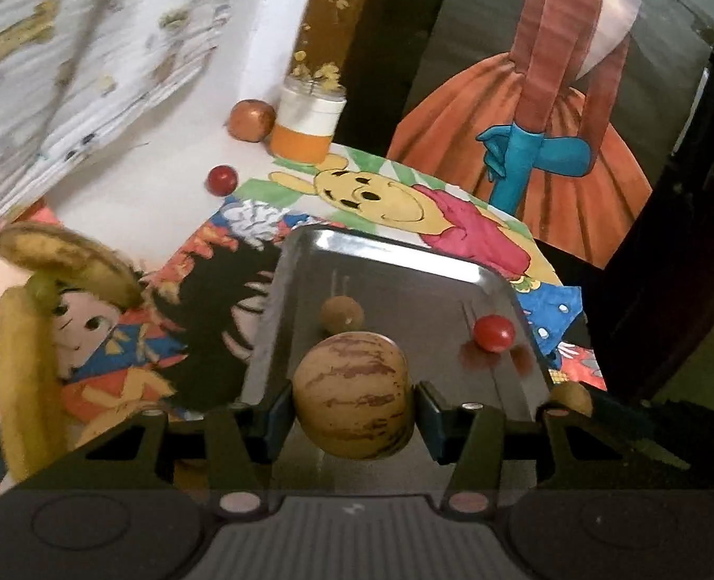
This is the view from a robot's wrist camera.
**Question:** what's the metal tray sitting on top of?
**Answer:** the metal tray is on top of a colorful mat or cloth with cartoon characters on it.

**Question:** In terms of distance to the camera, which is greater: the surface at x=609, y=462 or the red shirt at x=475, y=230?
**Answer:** the red shirt at x=475, y=230

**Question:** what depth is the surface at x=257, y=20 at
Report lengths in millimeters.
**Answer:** approximately 464 mm

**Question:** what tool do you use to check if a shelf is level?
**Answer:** a spirit level

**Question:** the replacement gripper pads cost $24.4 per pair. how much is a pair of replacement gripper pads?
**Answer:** a pair of replacement gripper pads costs $24.4.

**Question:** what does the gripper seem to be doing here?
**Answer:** it seems to be picking up or placing a round striped fruit over the tray.

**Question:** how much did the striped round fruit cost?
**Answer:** can't tell from the photo

